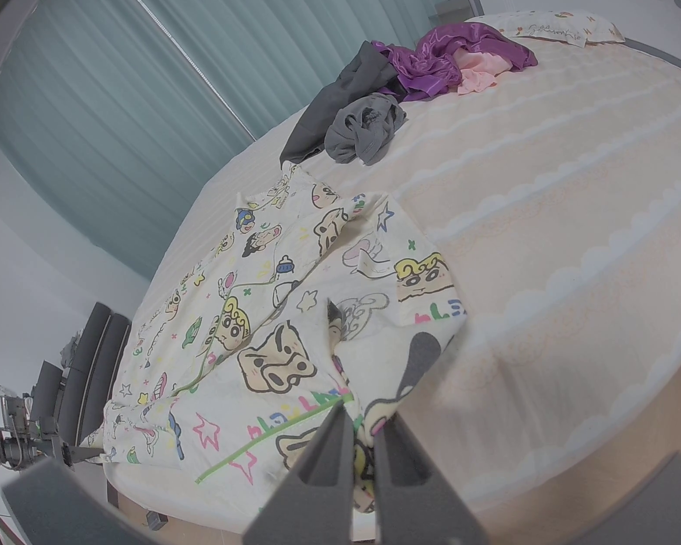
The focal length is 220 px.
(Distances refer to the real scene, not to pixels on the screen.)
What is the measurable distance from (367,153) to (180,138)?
1647 mm

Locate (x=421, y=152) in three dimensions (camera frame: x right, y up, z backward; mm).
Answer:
(90, 137, -229)

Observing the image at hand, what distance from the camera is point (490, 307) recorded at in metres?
0.107

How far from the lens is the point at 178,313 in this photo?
0.931ft

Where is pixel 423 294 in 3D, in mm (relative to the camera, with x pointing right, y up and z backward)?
(45, -11, -115)

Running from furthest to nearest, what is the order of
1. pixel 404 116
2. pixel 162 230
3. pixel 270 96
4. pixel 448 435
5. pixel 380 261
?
pixel 162 230, pixel 270 96, pixel 404 116, pixel 380 261, pixel 448 435

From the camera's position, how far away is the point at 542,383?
0.075 metres

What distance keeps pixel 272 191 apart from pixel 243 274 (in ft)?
0.652

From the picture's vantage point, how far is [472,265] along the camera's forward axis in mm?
127

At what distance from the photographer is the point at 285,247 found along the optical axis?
8.20 inches

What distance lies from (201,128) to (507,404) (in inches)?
71.35

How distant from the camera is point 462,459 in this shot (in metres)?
0.076

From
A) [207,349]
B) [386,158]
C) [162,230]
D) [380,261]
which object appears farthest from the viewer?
[162,230]

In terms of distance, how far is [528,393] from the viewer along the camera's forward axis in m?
0.076

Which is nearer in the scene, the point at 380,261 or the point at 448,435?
the point at 448,435

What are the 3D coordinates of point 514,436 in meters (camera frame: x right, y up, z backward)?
(0.079, -0.075, -0.070)

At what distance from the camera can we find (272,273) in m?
0.206

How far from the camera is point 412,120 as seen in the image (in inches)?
11.76

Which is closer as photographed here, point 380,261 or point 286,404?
point 286,404

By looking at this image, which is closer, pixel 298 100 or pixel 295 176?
pixel 295 176

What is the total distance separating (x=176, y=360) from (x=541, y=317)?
0.340 meters

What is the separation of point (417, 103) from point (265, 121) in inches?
52.13

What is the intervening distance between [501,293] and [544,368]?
0.047 meters
